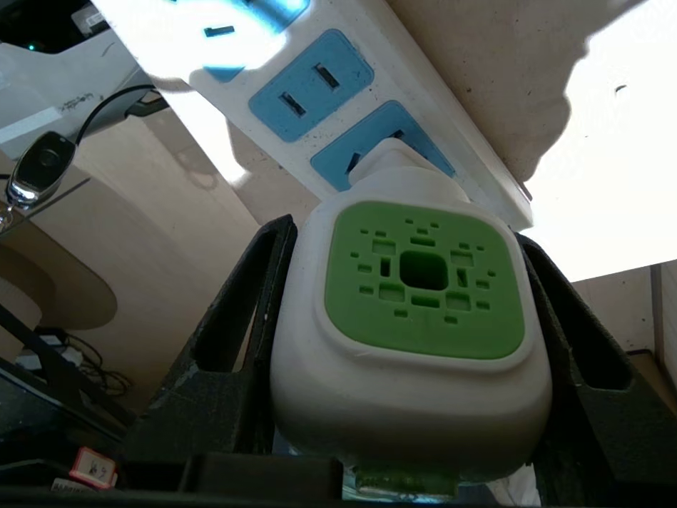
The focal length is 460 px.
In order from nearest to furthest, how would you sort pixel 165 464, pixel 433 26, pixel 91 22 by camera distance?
1. pixel 165 464
2. pixel 433 26
3. pixel 91 22

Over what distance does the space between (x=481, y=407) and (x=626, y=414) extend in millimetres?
23

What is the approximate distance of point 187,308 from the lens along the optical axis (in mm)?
1295

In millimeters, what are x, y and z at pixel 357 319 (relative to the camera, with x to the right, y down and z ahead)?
(3, 11, 77)

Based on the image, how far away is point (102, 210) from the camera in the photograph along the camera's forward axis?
3.556 feet

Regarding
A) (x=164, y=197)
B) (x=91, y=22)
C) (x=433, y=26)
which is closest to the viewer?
(x=433, y=26)

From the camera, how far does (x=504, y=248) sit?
0.09 m

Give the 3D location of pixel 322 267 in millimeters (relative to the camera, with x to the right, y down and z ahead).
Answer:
(-3, 2, 83)

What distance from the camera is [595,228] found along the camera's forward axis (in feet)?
0.76

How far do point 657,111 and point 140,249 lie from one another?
114.7 cm

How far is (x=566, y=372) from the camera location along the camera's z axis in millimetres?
78

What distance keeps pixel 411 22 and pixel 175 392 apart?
16.1 centimetres

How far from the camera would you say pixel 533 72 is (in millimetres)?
187

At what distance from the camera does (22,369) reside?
12.73 inches

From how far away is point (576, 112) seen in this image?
196 millimetres

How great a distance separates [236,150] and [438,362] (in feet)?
0.57

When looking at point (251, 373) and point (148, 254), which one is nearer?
point (251, 373)

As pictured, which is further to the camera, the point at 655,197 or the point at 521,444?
the point at 655,197

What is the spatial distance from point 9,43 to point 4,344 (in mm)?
534

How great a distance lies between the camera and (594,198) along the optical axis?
0.728ft

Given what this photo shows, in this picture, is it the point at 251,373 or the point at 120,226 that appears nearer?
the point at 251,373

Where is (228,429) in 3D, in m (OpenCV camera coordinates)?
(-0.016, 0.026, 0.070)

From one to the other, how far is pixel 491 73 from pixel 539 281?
12.2 cm
